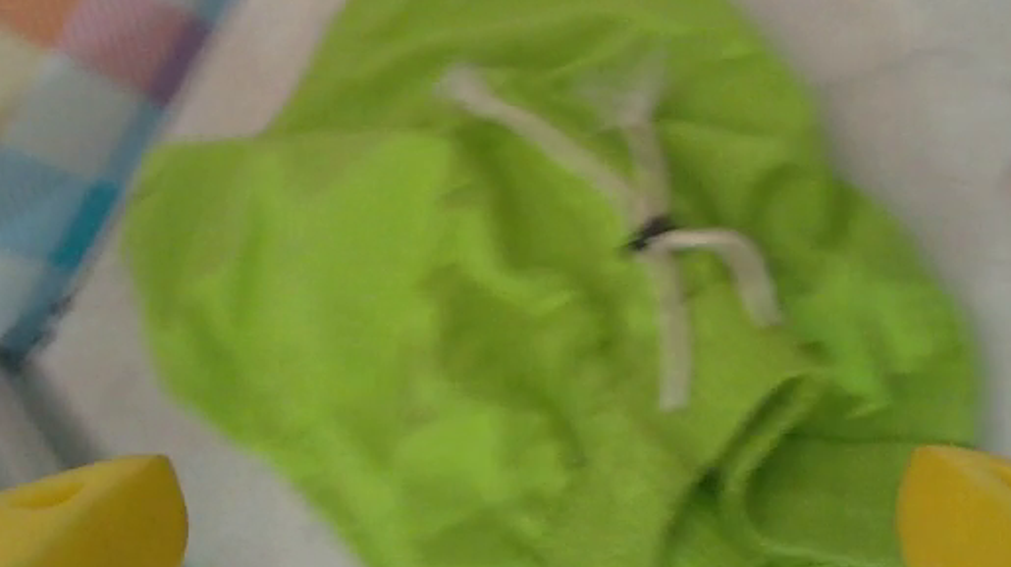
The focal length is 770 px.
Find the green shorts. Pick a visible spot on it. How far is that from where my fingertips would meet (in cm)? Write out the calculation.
Where the fingertips would meet: pixel (537, 493), depth ≈ 9.3 cm
Green shorts: pixel (534, 320), depth ≈ 34.6 cm
Ahead = object depth - fingertip depth = 34.6 - 9.3 = 25.3 cm
Right of the fingertips ≈ 0.3 cm
Down from the fingertips ≈ 1.8 cm
Distance = sqrt(ahead^2 + right^2 + down^2) = sqrt(25.3^2 + 0.3^2 + 1.8^2) = 25.4 cm
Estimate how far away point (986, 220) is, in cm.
31.1
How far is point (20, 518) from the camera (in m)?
0.074
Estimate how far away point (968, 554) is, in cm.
7.9
